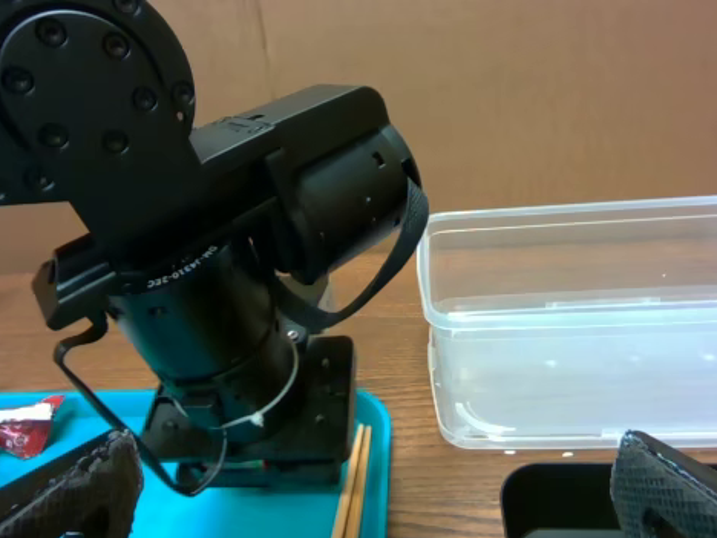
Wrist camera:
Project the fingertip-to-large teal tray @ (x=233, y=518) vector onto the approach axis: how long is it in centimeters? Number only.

14.0

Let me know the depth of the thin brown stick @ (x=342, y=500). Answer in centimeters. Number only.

29.8

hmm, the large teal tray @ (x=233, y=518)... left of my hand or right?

left

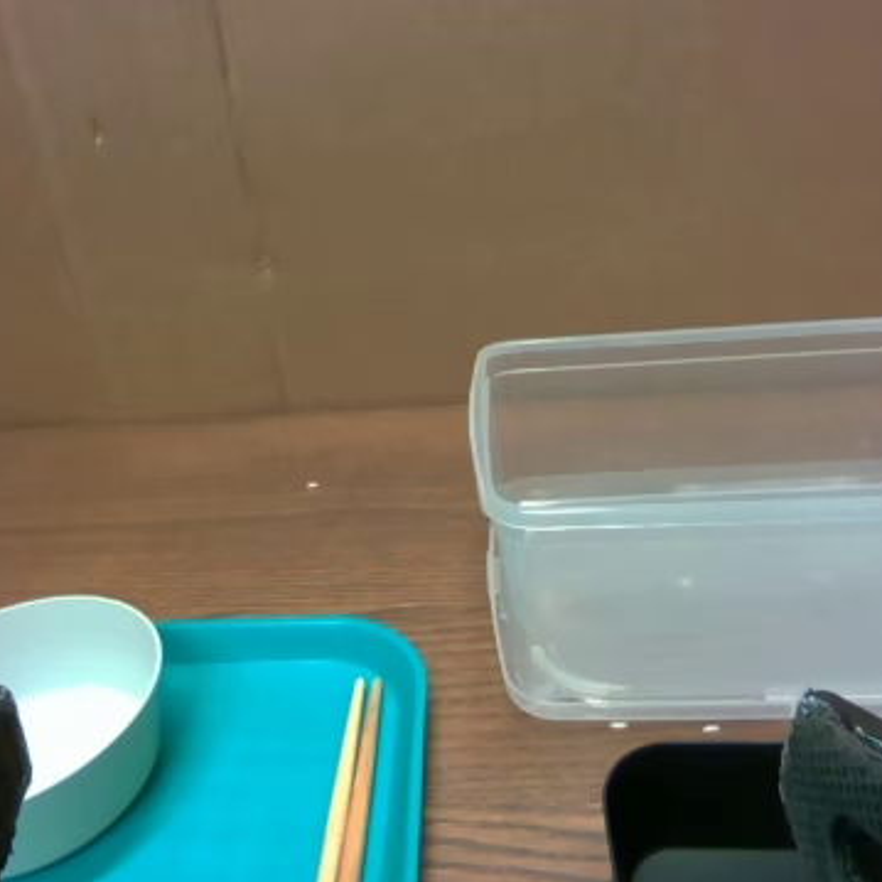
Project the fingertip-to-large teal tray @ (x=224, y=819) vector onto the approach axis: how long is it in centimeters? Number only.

14.4

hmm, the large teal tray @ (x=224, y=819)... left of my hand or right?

left

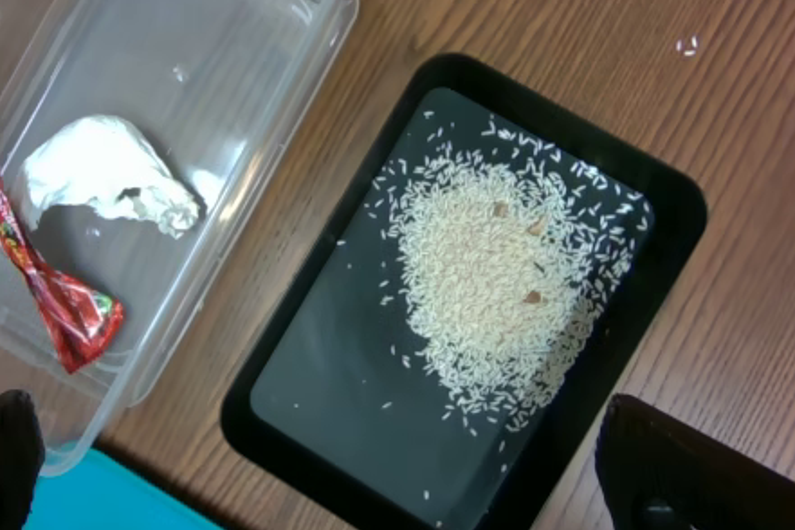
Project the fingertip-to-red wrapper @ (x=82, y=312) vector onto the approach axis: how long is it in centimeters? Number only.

23.9

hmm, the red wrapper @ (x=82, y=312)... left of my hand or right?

left

